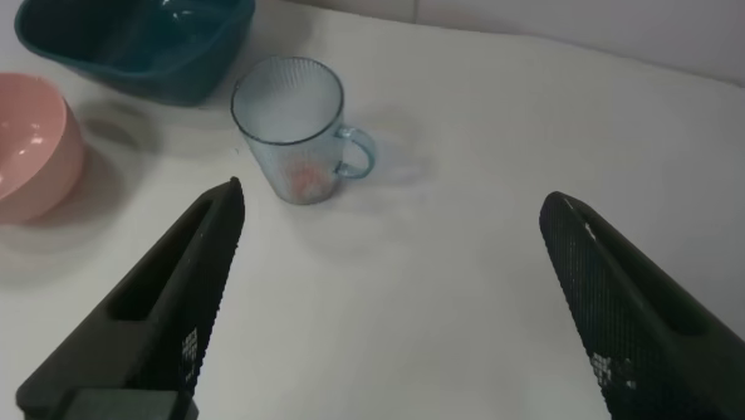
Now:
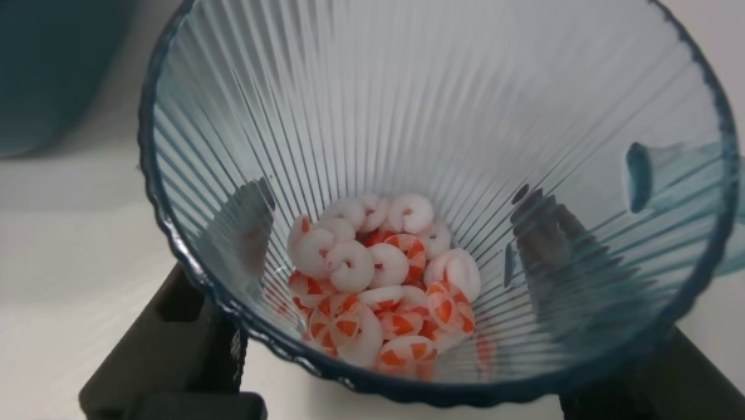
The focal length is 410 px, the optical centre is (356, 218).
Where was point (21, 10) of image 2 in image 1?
[197, 61]
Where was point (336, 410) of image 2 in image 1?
[271, 211]
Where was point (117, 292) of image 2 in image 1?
[205, 160]
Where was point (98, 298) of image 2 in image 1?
[198, 161]
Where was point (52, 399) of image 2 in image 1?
[178, 189]
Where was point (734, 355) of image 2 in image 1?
[432, 224]
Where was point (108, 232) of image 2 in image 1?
[205, 140]
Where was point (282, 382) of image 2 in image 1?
[255, 199]
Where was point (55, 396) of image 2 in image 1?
[179, 189]
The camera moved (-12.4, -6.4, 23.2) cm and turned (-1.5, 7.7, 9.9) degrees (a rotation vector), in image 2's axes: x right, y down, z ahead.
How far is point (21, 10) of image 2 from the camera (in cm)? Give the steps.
Match in image 1: (197, 61)
Lens distortion: small
With the camera's turn undone = (197, 61) rotated by (1.5, -7.7, -9.9) degrees = (99, 74)
Shift in x = 99 - 21 = 78 px
Pixels from centre = 99 - 356 = -257 px
Depth = (focal length · move right - pixels from centre · move ahead) / shift = (410 · (-12.4) - (-257) · 23.2) / 78 = (-5084 - (-5962.4)) / 78 = 878.4 / 78 = 11.3 cm
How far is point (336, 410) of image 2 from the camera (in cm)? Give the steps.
Match in image 1: (271, 211)
Lens distortion: small
With the camera's turn undone = (271, 211) rotated by (1.5, -7.7, -9.9) degrees = (211, 220)
Shift in y = 220 - 410 = -190 px
Pixels from centre = 220 - 218 = 2 px
Depth = (focal length · move down - pixels from centre · move ahead) / shift = (410 · (-6.4) - 2 · 23.2) / (-190) = (-2624 - 46.4) / (-190) = -2670.4 / (-190) = 14.1 cm
